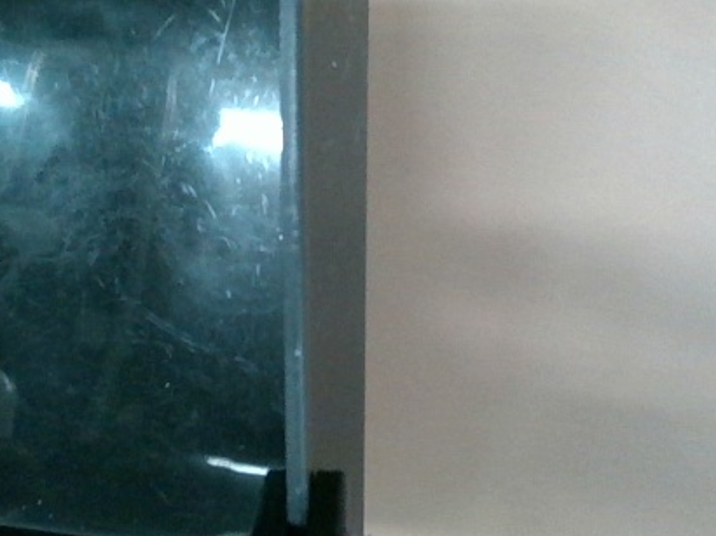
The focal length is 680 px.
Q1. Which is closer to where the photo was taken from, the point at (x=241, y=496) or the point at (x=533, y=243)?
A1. The point at (x=241, y=496)

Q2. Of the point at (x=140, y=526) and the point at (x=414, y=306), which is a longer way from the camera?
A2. The point at (x=414, y=306)

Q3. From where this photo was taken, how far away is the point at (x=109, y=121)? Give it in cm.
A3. 23.6 centimeters

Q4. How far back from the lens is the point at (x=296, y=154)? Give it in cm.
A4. 12.7 centimeters

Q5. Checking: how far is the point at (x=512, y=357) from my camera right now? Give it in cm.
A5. 32.8 centimeters

